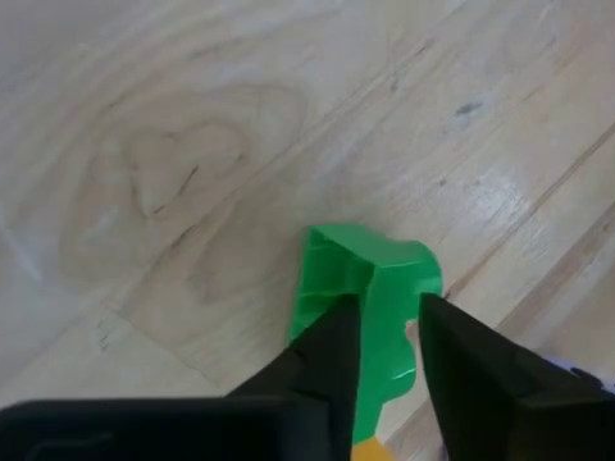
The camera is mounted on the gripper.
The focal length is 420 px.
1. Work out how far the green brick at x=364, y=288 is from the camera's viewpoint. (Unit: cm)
It's roughly 10.1 cm from the lens.
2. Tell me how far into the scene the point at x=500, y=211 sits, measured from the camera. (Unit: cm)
It's roughly 16.4 cm from the lens.
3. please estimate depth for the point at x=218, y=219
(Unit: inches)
Depth: 4.5 in.
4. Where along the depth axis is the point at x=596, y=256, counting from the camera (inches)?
That's 8.5 in.
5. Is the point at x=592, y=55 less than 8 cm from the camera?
No.
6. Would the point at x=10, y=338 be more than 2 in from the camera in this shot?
Yes.
